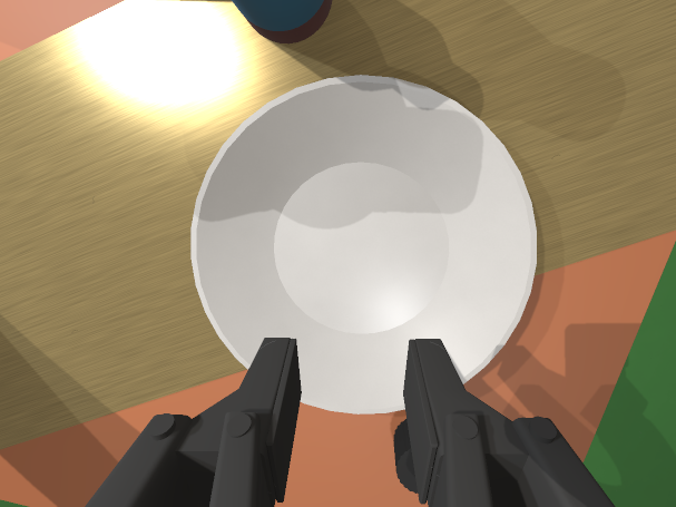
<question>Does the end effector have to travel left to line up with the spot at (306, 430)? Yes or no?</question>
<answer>yes</answer>
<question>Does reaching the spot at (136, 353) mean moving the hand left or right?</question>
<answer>left</answer>
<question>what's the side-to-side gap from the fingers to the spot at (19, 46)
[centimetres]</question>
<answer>left: 18.7 cm</answer>
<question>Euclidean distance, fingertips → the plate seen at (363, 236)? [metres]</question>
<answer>approximately 0.101 m</answer>
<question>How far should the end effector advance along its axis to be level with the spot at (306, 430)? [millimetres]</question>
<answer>approximately 68 mm</answer>
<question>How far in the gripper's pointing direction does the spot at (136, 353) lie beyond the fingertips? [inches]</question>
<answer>approximately 3.5 in</answer>
